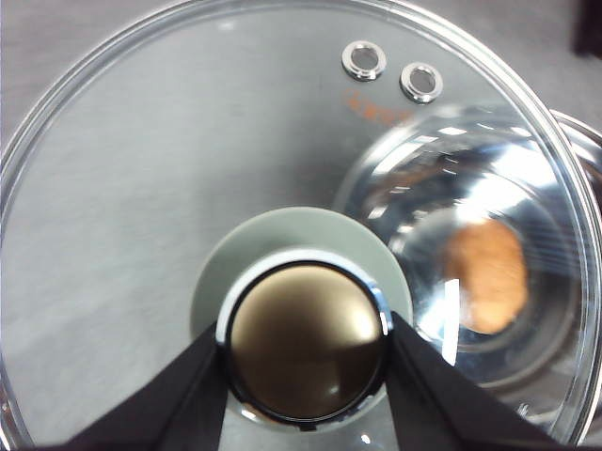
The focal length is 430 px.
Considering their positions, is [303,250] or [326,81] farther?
[326,81]

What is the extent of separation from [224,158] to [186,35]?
0.167 m

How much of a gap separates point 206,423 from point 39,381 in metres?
0.449

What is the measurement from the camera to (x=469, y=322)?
36.4 centimetres

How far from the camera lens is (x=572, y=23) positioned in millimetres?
481

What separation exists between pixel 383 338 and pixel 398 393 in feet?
0.044

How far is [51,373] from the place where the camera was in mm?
441

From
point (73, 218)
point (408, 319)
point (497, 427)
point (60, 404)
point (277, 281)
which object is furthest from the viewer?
point (73, 218)

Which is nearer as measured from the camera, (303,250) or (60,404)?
(303,250)

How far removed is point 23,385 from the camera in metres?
0.440

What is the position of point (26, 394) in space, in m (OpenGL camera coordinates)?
(-0.294, -0.174, -0.438)

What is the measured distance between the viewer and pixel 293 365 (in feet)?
0.336

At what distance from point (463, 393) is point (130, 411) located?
6.2 cm

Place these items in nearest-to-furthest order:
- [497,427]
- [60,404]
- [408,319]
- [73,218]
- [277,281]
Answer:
[497,427]
[277,281]
[408,319]
[60,404]
[73,218]

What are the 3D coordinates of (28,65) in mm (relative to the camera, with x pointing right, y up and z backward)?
(-352, 198, -529)

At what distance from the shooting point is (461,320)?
36.2 cm

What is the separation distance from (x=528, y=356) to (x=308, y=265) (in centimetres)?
33.3

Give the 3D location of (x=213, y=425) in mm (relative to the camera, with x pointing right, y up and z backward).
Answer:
(-23, -46, -98)

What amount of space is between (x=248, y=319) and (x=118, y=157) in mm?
449

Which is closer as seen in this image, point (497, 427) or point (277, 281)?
point (497, 427)

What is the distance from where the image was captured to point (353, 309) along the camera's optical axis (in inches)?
4.12

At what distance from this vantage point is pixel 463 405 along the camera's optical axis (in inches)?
3.11

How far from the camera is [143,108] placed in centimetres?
50.1
